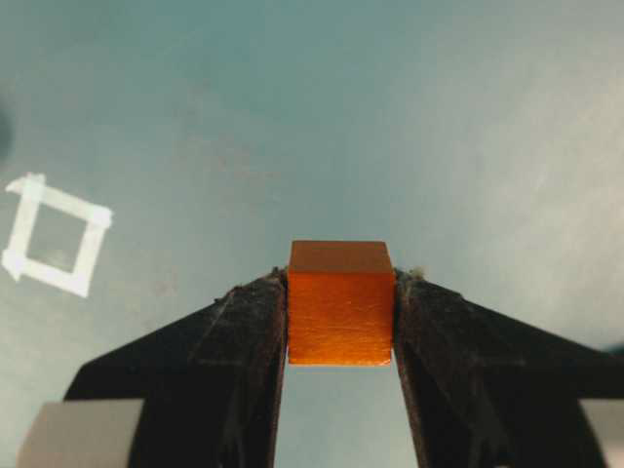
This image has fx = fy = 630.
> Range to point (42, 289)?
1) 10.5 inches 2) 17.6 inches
2
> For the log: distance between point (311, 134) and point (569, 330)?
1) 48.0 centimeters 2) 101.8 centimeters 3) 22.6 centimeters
3
